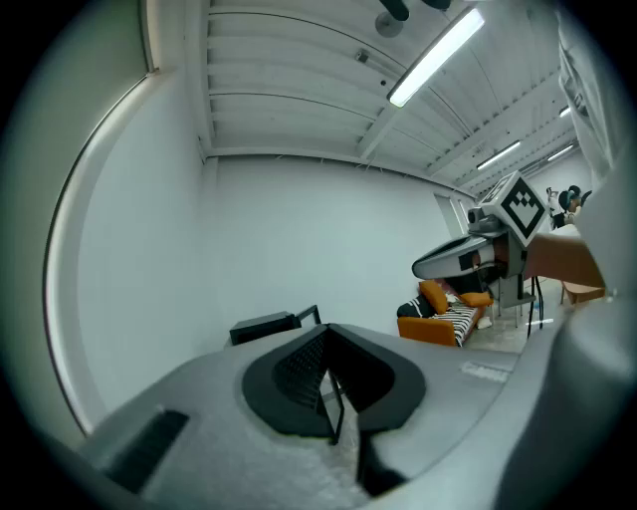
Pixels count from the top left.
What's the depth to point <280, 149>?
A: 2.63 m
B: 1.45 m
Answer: B
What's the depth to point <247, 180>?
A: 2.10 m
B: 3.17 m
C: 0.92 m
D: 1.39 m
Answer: D
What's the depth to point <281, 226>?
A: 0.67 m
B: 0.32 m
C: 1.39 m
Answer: C
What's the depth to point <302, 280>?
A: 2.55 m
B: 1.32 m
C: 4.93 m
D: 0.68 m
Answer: B
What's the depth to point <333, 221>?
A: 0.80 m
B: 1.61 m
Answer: B
